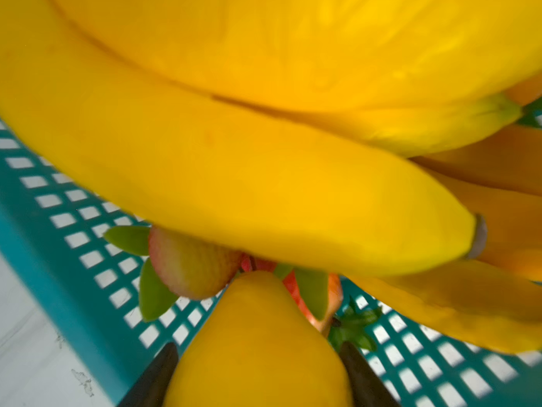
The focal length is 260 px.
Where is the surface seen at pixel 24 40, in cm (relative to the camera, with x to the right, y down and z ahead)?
(-5.4, -3.3, 5.5)

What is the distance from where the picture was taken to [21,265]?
0.327 ft

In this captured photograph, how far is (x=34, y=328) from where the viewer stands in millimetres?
224

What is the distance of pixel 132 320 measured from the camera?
116 mm

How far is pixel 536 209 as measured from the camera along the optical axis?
97 mm

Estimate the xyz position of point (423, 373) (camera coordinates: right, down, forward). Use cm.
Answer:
(6.9, 7.2, 11.9)

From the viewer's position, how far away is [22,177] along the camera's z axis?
0.372 ft

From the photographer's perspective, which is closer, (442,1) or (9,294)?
(442,1)

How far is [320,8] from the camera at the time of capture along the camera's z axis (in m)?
0.048

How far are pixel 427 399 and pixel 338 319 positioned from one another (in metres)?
0.057

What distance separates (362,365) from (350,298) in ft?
0.310

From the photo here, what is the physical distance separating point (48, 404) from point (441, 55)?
1.182ft

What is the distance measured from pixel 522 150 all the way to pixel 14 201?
0.211 m

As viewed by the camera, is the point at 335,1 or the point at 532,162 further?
the point at 532,162

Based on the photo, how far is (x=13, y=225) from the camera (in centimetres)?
10.0

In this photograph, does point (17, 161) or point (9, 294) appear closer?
point (17, 161)

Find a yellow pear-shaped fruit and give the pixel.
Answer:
(257, 382)

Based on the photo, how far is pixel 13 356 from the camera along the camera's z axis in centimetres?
22.8
